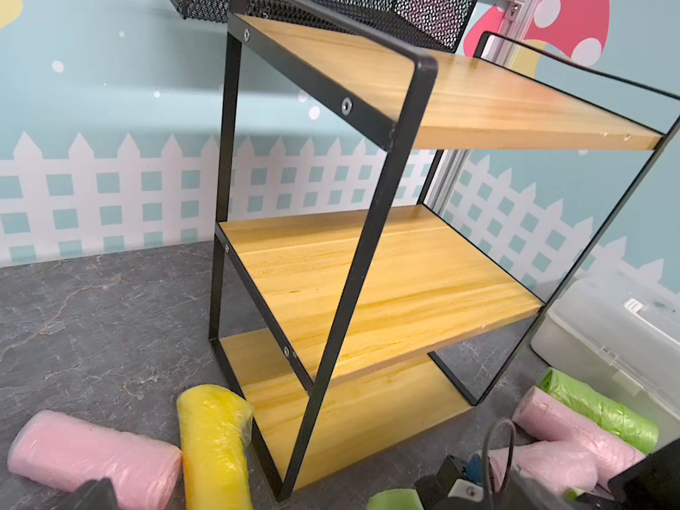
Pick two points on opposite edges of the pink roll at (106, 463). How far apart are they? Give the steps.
True size ~ 13.9 cm
Opposite edges: (20, 431), (173, 488)
Size in the image = sqrt((173 - 20)**2 + (488 - 431)**2) = 163 px
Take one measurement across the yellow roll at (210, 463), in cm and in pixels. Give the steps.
True size ~ 5.7 cm
Opposite edges: (182, 464), (245, 463)
Size in the image = sqrt((245 - 182)**2 + (464 - 463)**2) = 63 px
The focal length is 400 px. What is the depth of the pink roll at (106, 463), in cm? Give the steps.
Depth = focal length * true size / size in the image = 400 * 13.9 / 163 = 34.1 cm
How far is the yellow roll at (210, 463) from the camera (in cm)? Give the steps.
Depth = focal length * true size / size in the image = 400 * 5.7 / 63 = 36.2 cm
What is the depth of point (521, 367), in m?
0.61
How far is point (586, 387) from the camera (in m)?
0.53
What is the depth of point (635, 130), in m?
0.30
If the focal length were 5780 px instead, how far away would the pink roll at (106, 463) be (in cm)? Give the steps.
Depth = focal length * true size / size in the image = 5780 * 13.9 / 163 = 492.9 cm
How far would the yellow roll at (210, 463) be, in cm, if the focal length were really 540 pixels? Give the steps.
Depth = focal length * true size / size in the image = 540 * 5.7 / 63 = 48.9 cm
